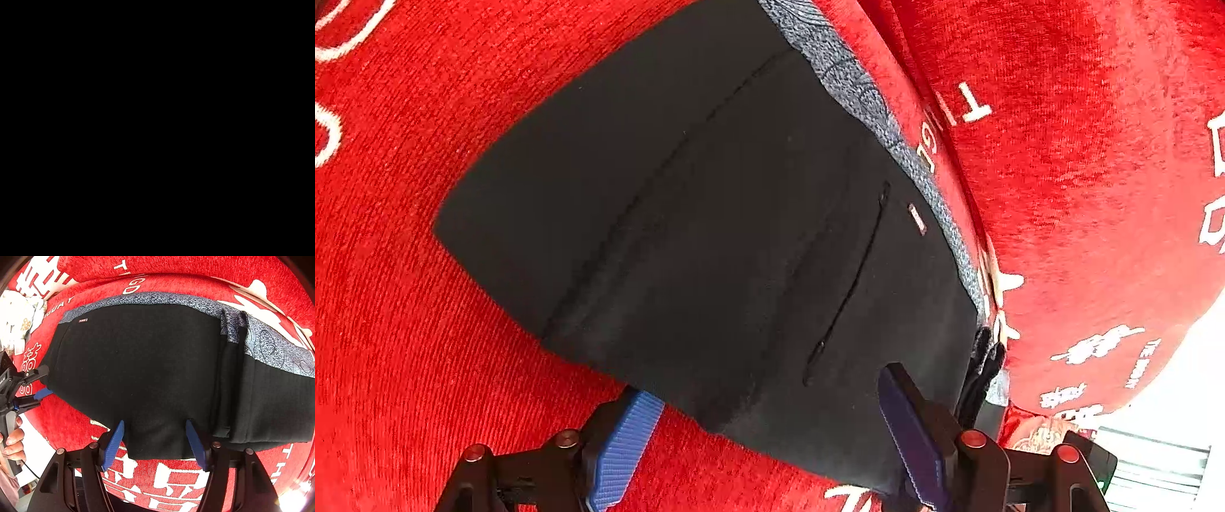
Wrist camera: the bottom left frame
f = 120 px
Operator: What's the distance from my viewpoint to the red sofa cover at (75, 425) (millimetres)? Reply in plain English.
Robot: The distance between the lens and the red sofa cover at (75, 425) is 167 mm.
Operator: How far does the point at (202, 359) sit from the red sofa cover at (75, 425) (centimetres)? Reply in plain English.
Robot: Between the red sofa cover at (75, 425) and the point at (202, 359), the distance is 21.3 cm.
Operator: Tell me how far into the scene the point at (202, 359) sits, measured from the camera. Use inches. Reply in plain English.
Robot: Looking through the camera, the point at (202, 359) is about 4.7 in away.
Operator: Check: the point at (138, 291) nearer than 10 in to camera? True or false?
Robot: true
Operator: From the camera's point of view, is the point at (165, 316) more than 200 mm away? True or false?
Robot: false
